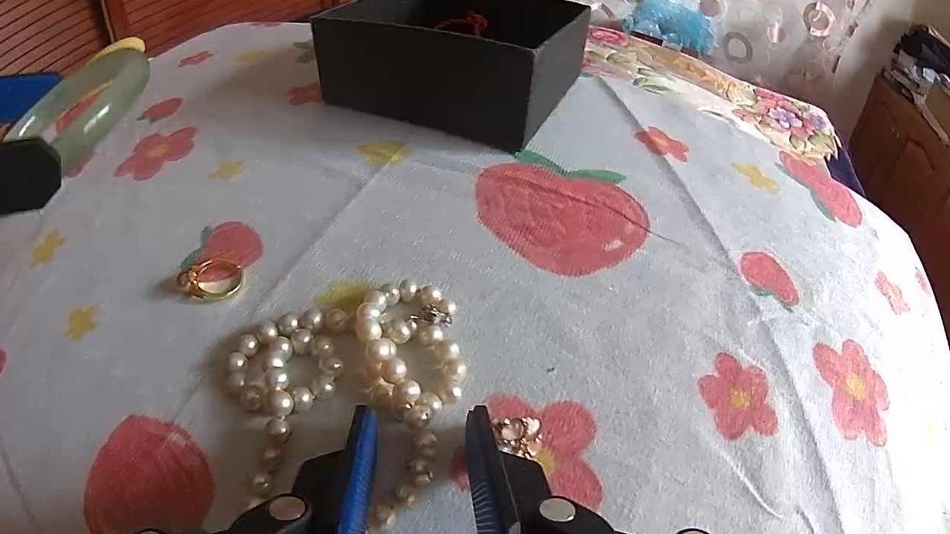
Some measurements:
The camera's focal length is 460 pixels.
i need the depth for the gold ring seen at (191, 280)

I'd say 161 millimetres.

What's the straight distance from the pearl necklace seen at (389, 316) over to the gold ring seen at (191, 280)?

Around 79 millimetres, point to point.

